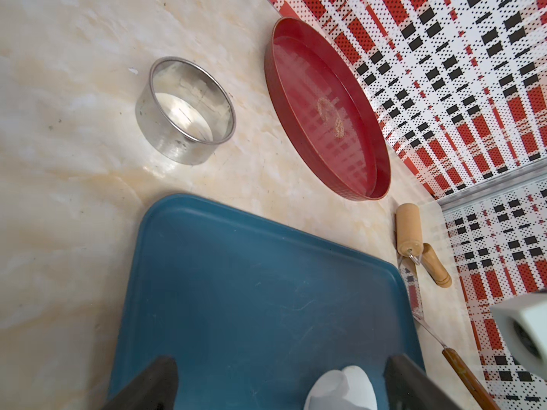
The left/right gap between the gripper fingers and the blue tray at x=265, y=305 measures 11 millimetres to the left.
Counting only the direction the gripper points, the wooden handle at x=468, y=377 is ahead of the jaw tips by 147 millimetres.
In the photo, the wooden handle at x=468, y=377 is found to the right of the gripper.
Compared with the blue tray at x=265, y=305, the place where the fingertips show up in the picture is lower.
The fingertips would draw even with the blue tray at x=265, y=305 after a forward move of 100 millimetres.
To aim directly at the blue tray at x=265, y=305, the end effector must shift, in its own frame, down.
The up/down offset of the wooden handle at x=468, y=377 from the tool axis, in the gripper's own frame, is 223 millimetres down.
